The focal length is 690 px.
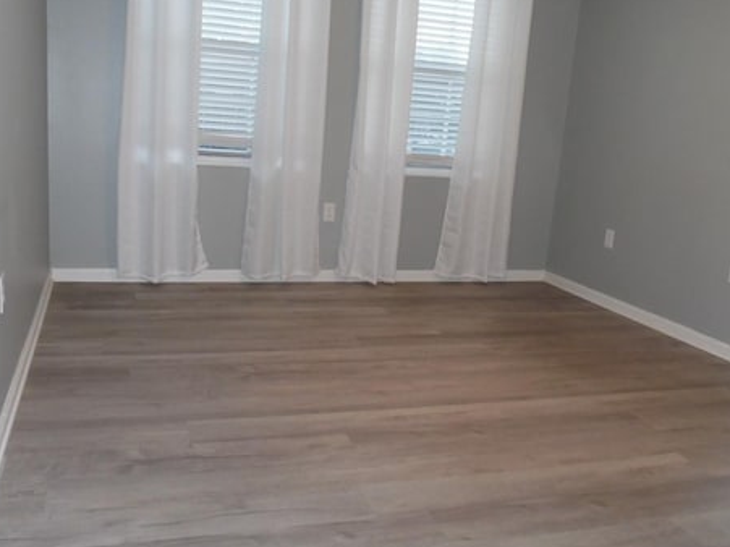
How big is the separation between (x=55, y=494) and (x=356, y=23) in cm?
325

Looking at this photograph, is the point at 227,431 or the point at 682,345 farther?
the point at 682,345

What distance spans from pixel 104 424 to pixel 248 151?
2.25 meters

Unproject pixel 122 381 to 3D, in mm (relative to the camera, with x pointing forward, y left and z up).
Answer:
(2645, 937, -415)

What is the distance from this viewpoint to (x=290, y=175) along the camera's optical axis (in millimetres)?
4133

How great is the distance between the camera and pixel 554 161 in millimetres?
4861

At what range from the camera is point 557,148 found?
4.85 metres

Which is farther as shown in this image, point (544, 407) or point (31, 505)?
point (544, 407)

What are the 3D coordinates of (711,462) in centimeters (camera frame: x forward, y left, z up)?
(238, -117, -64)

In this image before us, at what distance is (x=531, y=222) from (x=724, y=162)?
1.48 m

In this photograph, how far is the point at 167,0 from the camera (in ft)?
12.1

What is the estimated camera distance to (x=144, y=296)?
3825mm

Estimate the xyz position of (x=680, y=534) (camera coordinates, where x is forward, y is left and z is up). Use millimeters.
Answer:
(1917, -860, -713)

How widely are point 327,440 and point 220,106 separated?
8.03ft

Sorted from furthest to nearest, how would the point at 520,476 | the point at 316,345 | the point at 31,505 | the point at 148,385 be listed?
the point at 316,345 → the point at 148,385 → the point at 520,476 → the point at 31,505

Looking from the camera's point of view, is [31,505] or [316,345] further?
[316,345]

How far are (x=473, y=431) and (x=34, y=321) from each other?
1990 mm

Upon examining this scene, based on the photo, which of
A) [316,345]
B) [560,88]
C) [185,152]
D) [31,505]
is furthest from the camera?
[560,88]

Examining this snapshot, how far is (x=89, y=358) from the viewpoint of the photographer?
285 cm

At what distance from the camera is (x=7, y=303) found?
2.24m

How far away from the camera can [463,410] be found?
265 cm

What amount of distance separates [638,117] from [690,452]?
238 cm

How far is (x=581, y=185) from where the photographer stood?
15.3 feet
